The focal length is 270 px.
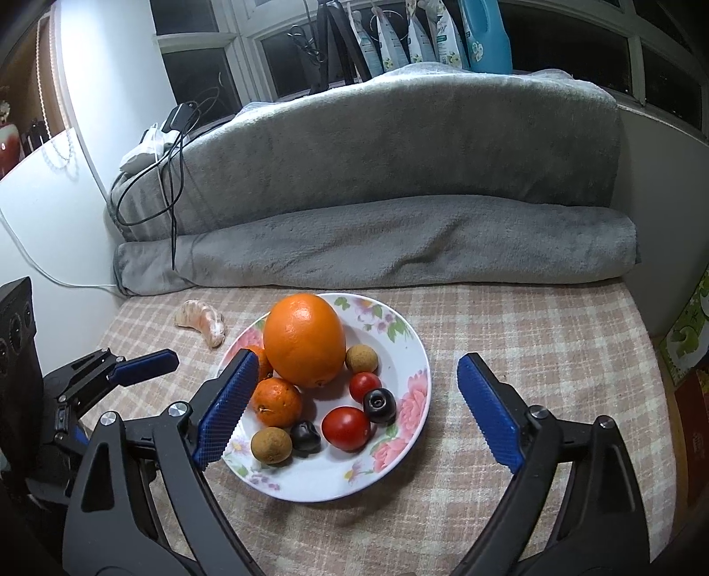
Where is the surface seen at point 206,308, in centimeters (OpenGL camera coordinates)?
(-18.5, -3.5, -30.0)

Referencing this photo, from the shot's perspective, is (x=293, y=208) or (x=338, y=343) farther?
(x=293, y=208)

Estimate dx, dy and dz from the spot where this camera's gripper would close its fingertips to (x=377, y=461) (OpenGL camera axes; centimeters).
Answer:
(1.2, -7.6, -1.2)

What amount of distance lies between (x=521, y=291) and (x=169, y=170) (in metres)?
0.472

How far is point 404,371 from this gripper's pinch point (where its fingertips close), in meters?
0.076

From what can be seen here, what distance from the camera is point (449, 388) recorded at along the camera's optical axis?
0.637ft

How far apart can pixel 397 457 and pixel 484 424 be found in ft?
0.257

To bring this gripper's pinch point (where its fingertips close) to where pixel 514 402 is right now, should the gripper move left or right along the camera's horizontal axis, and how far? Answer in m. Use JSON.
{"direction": "right", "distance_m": 0.053}

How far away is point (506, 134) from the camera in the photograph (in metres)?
0.203

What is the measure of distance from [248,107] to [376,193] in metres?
0.220

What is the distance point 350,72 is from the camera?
35.5 centimetres

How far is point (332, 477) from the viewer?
0.459ft

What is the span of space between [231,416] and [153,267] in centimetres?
45.4

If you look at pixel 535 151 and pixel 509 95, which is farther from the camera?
pixel 535 151

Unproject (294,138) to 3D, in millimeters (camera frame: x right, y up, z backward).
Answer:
(-65, 149, -257)

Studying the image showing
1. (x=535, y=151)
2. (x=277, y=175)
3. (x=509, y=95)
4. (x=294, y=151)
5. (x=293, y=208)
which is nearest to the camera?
(x=509, y=95)

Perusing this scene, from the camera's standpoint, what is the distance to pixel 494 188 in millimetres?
246

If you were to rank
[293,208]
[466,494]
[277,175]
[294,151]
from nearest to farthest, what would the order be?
[466,494]
[294,151]
[277,175]
[293,208]

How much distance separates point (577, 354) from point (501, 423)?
181mm

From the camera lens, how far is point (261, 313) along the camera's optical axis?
0.307 m

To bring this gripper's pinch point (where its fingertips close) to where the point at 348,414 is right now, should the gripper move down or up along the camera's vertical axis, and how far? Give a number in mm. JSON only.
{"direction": "down", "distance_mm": 52}

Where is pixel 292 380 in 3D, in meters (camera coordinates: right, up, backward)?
(-0.048, -0.075, -0.190)

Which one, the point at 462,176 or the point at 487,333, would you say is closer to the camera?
the point at 487,333

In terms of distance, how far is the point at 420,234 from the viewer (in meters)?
0.263

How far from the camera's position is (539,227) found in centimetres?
22.1

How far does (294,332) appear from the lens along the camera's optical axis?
186mm

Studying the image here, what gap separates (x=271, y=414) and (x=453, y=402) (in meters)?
0.135
